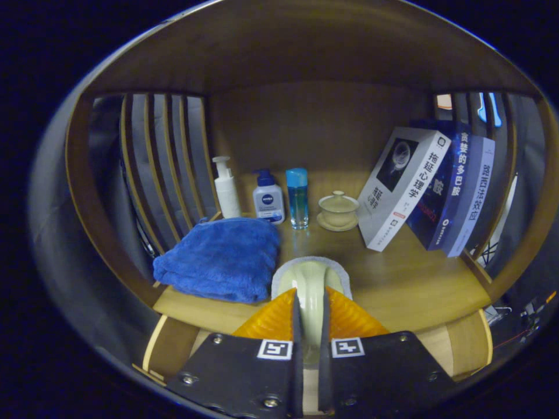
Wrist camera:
The distance from the wooden countertop near x=400, y=279 to the blue towel near x=220, y=256 is 0.26 metres.
The distance from the pale green cup near x=311, y=279 to the plain wooden back panel near x=319, y=128 is 0.35 metres.
The distance from pixel x=198, y=127 to pixel x=176, y=273 is 0.35 metres.
The distance from pixel x=218, y=163 to pixel x=465, y=267 is 0.53 metres.
The distance from pixel x=191, y=307 to pixel x=199, y=257 is 0.09 metres.
Of the plain wooden back panel near x=319, y=128 and the pale green cup near x=311, y=279, the one with the larger depth is the plain wooden back panel.
Checking pixel x=198, y=127 against the wooden countertop near x=400, y=279, the one with less depth is the wooden countertop near x=400, y=279.
